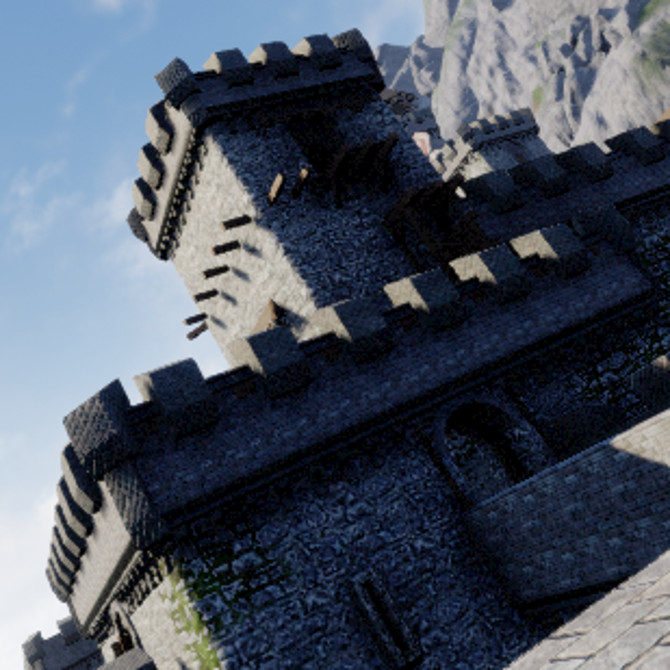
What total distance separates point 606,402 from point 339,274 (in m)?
10.7

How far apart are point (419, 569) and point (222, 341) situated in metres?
19.5

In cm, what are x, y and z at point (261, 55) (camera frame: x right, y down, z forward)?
(-362, -1311, 3268)

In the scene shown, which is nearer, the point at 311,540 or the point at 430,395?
the point at 311,540

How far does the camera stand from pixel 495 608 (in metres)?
19.0

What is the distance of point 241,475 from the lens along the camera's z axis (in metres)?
17.5

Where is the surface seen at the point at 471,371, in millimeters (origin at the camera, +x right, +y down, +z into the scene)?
(3942, 1127, 21992)

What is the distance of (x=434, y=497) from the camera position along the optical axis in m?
20.0

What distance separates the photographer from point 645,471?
14834 millimetres

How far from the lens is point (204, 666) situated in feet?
54.3

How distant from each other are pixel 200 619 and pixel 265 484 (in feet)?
11.9

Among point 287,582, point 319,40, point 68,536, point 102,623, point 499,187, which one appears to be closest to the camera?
point 287,582

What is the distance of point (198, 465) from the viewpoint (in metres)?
17.2

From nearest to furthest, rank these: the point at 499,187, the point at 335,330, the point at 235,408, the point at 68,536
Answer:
1. the point at 235,408
2. the point at 335,330
3. the point at 68,536
4. the point at 499,187

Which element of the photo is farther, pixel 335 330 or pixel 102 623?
pixel 102 623

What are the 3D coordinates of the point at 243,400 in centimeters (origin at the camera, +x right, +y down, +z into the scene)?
(-253, 176, 1858)

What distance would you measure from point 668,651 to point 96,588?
26.1 m

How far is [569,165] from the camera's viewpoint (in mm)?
33907

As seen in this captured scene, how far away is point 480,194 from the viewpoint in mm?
30745

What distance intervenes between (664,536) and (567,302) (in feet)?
37.4

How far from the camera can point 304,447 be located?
18544 mm

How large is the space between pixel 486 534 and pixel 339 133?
20.9 meters

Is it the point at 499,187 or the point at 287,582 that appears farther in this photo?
the point at 499,187
